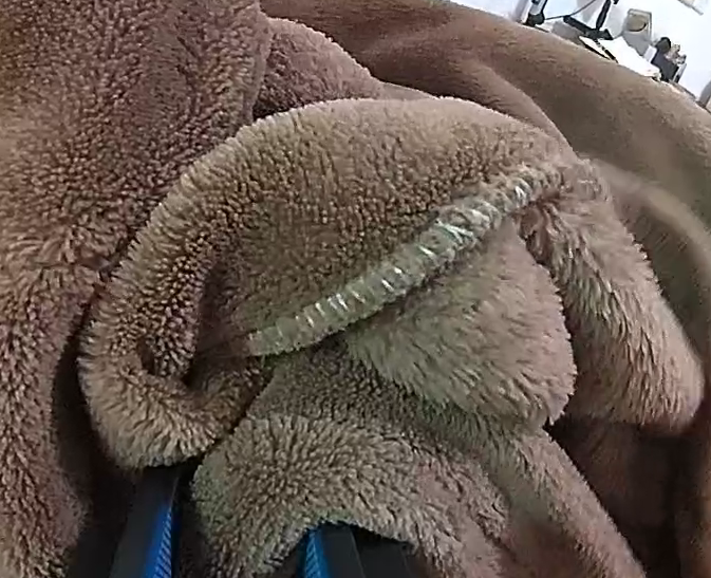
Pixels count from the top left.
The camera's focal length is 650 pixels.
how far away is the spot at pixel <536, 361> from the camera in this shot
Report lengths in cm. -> 9 centimeters.
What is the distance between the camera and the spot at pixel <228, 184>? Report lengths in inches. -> 3 inches.
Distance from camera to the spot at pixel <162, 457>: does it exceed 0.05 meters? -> Yes.
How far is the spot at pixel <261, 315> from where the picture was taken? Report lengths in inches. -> 4 inches.
